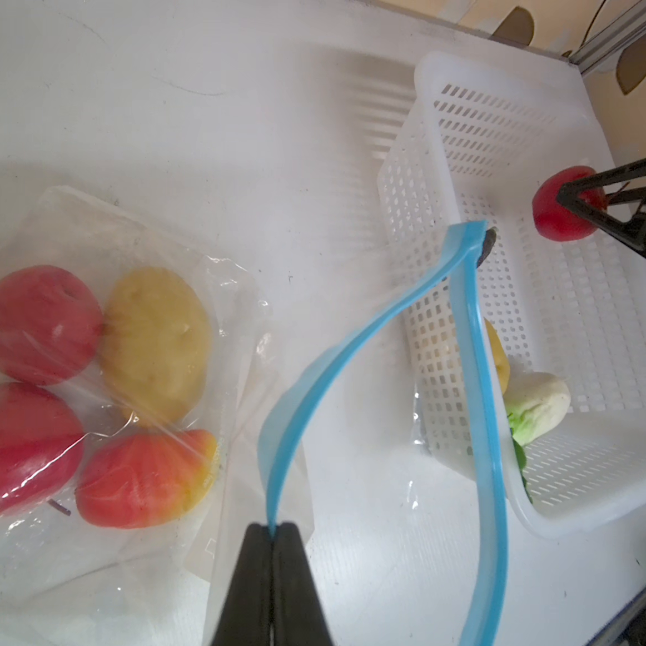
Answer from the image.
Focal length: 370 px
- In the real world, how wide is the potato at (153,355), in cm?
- roughly 6.4 cm
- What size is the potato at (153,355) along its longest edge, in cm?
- roughly 9.5 cm
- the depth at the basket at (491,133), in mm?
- roughly 372 mm
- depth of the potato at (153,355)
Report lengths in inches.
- roughly 8.7 in
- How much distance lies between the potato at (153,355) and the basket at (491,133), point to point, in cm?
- roughly 38.4 cm
